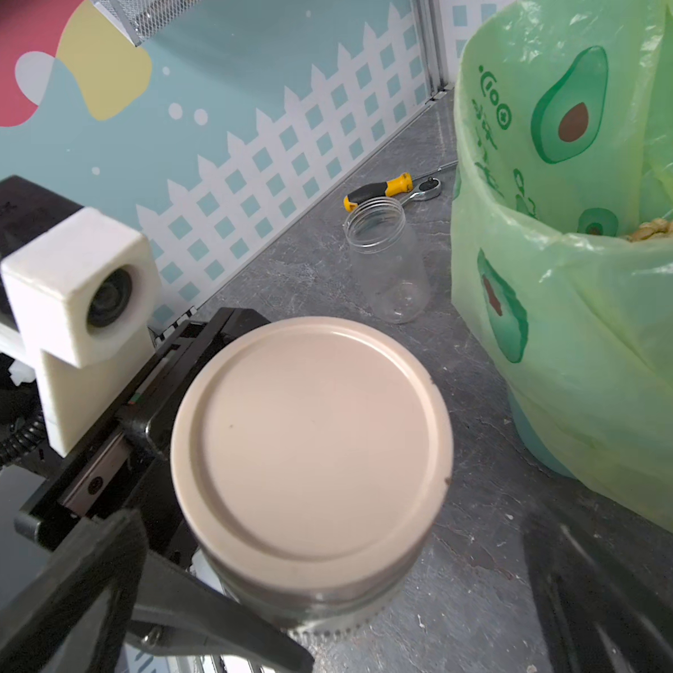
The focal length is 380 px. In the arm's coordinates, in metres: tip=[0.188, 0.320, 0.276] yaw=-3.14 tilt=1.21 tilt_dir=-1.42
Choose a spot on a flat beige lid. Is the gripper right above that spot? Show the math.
Flat beige lid: pixel (309, 443)
Where the gripper would land: (326, 540)
Error right in the image ≈ -0.005 m
Error up in the image ≈ 0.024 m
Image right, in the arm's axes = (cos(yaw), sin(yaw)) = (cos(-3.14), sin(-3.14)) = (-1.000, -0.002)
Image up, in the arm's axes = (-sin(yaw), cos(yaw)) = (0.002, -1.000)
Move = error right × image right + error up × image up = -0.005 × (-1.000, -0.002) + 0.024 × (0.002, -1.000) = (0.005, -0.024) m
Target = tip + move = (0.188, 0.320) + (0.005, -0.024) = (0.193, 0.296) m
Distance to move = √(0.005² + (-0.024)²) = 0.025 m
Lined up (within 0.02 m)? 0.025 ≥ 0.02, so no
